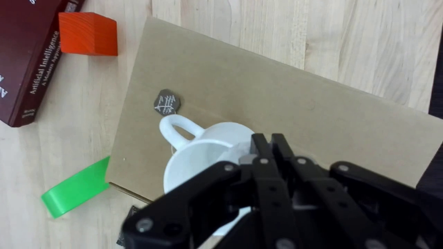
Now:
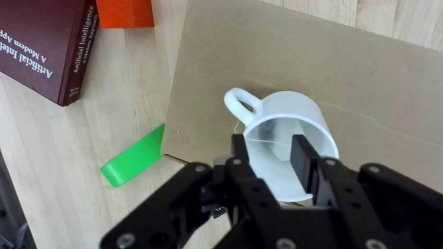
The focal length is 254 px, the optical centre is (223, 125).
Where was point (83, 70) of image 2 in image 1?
[41, 92]
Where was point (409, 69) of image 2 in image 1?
[344, 108]
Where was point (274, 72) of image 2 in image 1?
[220, 104]
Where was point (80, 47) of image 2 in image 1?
[40, 70]
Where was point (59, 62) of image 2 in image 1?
[16, 82]
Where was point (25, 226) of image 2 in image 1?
out of view
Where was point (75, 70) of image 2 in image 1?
[32, 91]
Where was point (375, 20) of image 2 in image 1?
[322, 65]
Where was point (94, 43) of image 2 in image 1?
[57, 67]
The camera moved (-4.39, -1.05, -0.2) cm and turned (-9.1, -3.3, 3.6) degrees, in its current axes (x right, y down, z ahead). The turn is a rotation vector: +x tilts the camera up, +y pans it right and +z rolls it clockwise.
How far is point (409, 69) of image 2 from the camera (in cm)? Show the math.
Match in image 1: (344, 108)
Lens distortion: small
Without the rotation = (344, 108) rotated by (9.1, 3.3, -3.6) degrees = (363, 57)
Parallax in x = 363 - 409 = -46 px
Pixels from centre = 363 - 223 = 140 px
Depth = (focal length · move right - pixels from centre · move ahead) / parallax = (254 · (-4.39) - 140 · (-0.2)) / (-46) = (-1115.06 - (-28)) / (-46) = -1087.06 / (-46) = 23.6 cm
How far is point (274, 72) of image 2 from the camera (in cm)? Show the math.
Match in image 1: (220, 104)
Lens distortion: small
Without the rotation = (220, 104) rotated by (9.1, 3.3, -3.6) degrees = (232, 62)
Parallax in x = 232 - 274 = -42 px
Pixels from centre = 232 - 223 = 9 px
Depth = (focal length · move right - pixels from centre · move ahead) / parallax = (254 · (-4.39) - 9 · (-0.2)) / (-42) = (-1115.06 - (-1.8)) / (-42) = -1113.26 / (-42) = 26.5 cm
